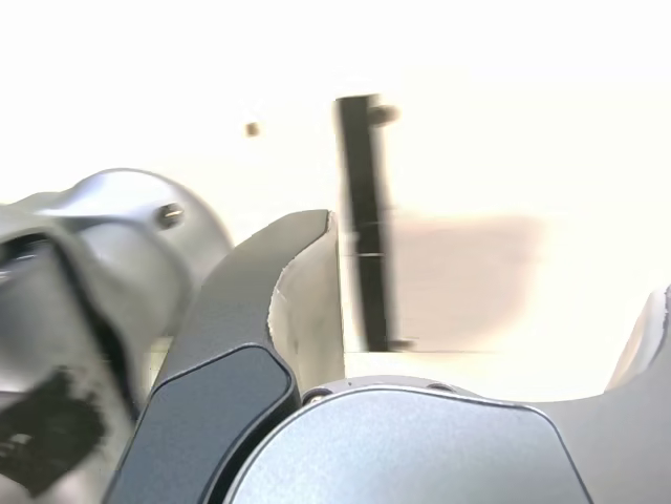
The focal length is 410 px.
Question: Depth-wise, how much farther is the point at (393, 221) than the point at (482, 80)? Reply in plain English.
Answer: Close to 4 centimeters.

